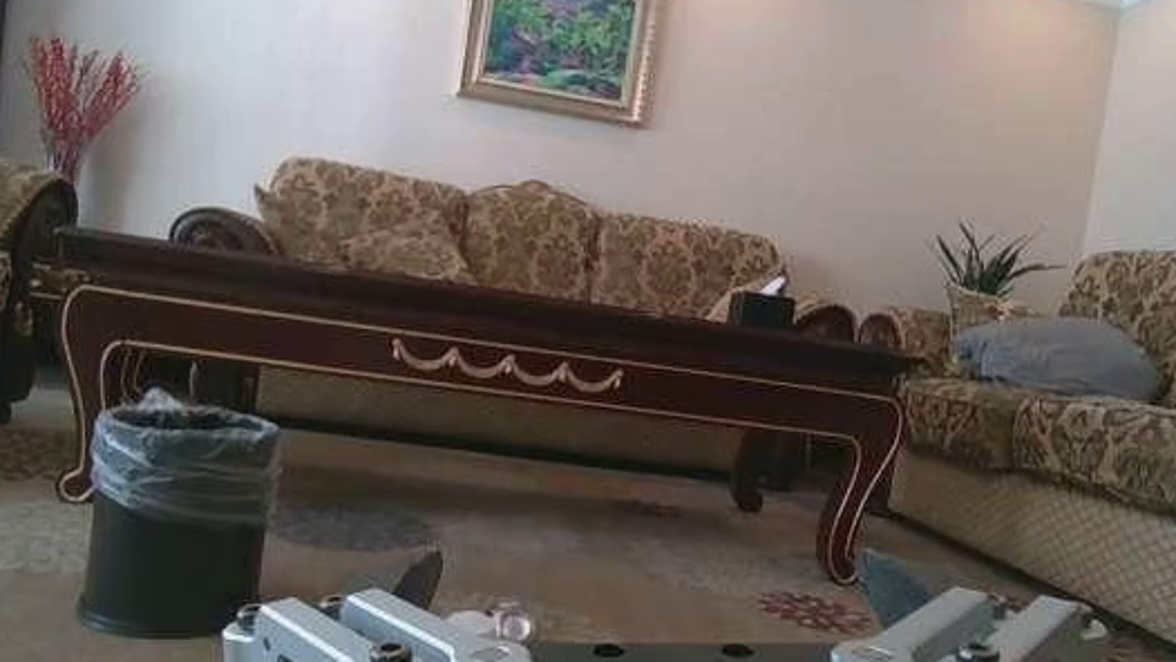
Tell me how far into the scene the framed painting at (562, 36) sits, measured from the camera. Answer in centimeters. 373.2 cm
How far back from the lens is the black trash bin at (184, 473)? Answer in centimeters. 108.2 cm
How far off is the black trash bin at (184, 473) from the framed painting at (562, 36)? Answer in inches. 121.3 in
